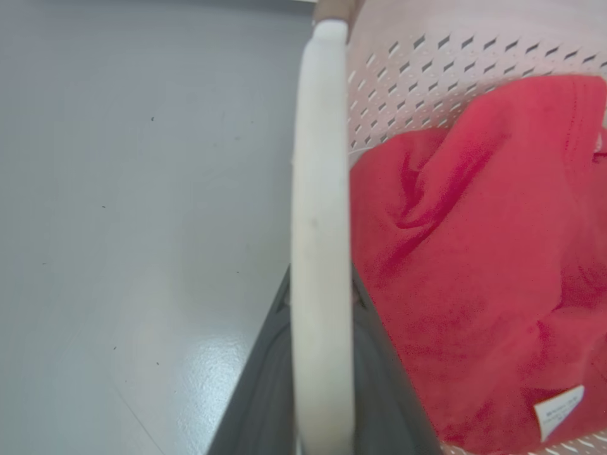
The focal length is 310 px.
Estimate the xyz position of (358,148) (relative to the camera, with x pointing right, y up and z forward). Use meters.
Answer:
(0.030, 0.044, 0.168)

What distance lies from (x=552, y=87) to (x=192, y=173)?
0.204 metres

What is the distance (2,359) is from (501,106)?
0.299m

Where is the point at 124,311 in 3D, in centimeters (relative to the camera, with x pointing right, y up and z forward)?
(-10.6, -5.0, 19.0)

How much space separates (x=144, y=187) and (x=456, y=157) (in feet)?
0.595

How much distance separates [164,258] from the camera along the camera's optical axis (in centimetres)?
19.5

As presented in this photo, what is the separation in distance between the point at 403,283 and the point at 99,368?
18.0cm

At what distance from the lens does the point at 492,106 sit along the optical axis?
13.1cm

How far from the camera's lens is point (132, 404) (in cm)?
18.3

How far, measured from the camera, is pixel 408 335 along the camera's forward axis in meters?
0.131

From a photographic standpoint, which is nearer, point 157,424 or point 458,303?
point 458,303

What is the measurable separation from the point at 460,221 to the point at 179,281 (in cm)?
16.1

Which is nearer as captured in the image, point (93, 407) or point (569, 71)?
point (569, 71)

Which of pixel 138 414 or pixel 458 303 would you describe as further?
pixel 138 414

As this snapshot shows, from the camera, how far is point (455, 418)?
13.4cm

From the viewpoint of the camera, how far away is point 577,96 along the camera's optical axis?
0.429ft

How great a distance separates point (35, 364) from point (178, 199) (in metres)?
0.124

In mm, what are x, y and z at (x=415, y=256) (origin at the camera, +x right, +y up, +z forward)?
(49, -13, 131)

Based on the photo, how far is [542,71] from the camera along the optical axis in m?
0.132

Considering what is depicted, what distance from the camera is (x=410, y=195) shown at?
0.143m

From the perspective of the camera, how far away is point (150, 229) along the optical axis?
0.644 feet
